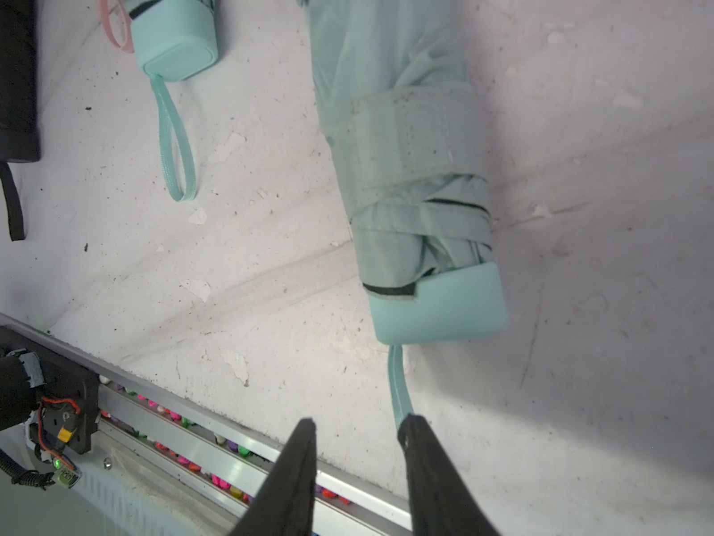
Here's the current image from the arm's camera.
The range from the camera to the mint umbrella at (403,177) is 4.2 in.
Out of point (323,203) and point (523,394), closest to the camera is point (523,394).
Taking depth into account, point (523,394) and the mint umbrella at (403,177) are 4.1 in apart.
